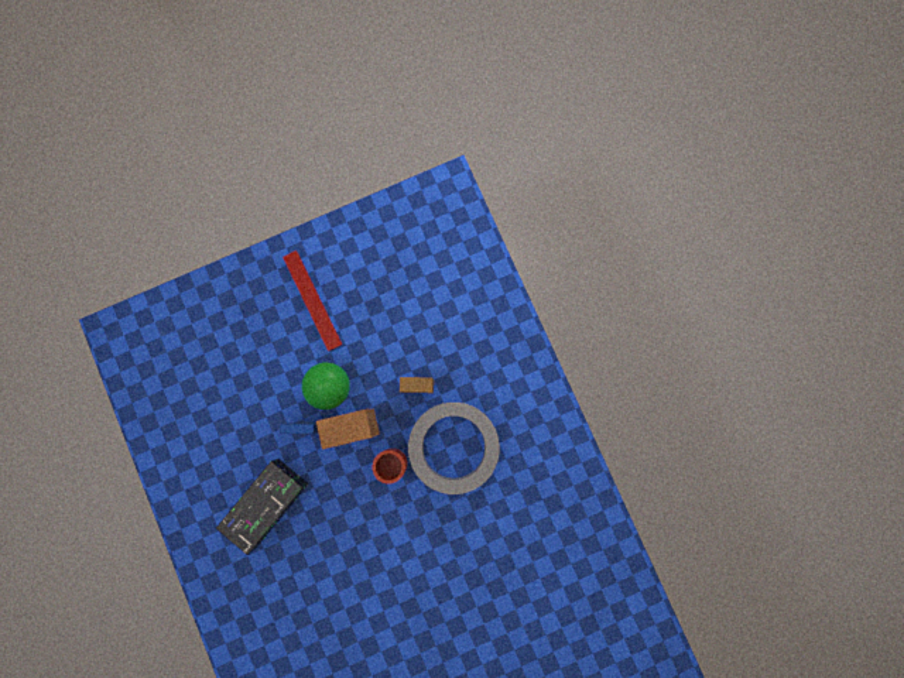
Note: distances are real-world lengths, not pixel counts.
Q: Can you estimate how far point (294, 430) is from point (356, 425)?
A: 0.073 m
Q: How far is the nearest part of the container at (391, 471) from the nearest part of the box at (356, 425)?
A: 0.020 m
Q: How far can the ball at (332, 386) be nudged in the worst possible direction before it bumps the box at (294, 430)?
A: 0.016 m
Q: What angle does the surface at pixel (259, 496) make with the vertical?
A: 90 deg
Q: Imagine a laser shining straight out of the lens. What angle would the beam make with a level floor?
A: 84 deg
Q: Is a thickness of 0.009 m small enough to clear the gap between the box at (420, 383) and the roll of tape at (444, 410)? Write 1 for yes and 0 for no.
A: 1
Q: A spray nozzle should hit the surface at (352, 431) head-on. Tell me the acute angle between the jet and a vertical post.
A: 0 deg
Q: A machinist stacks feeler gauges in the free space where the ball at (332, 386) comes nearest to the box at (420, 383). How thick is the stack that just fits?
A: 0.063 m
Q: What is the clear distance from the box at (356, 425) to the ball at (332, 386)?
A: 0.011 m
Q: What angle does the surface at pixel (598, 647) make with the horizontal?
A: 0 deg
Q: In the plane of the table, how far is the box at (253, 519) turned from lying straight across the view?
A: 51 deg
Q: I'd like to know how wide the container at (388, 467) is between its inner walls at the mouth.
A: 0.031 m
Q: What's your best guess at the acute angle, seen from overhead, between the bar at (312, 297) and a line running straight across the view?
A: 63 deg
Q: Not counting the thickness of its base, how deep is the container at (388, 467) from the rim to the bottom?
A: 0.038 m
